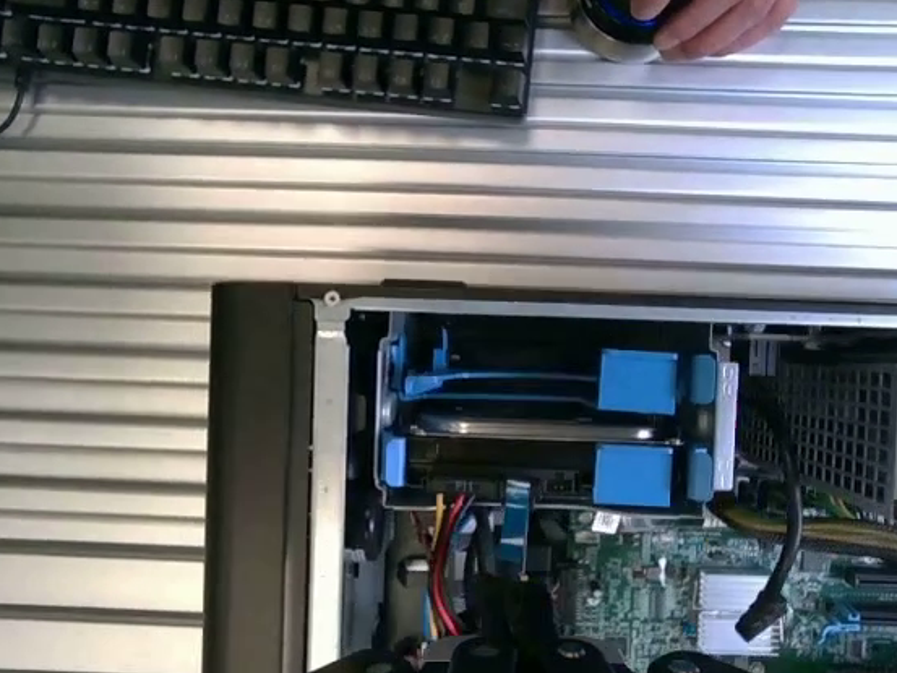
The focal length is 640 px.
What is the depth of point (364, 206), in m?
0.378
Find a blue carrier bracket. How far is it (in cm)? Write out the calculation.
Pixel: (636, 381)
Edges: (598, 379), (676, 384)
Size in pixels = sqrt((676 - 598)^2 + (384 - 379)^2) = 78 px
True size: about 2.7 cm
Distance = focal length * true size / size in pixels = 640 * 2.7 / 78 = 22.2 cm
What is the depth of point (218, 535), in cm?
20.8
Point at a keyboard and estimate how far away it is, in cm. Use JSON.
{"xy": [237, 26], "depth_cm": 34.1}
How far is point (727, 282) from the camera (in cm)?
37.4
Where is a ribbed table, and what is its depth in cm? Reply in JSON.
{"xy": [106, 450], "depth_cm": 38.1}
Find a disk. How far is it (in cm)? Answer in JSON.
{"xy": [536, 428], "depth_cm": 22.7}
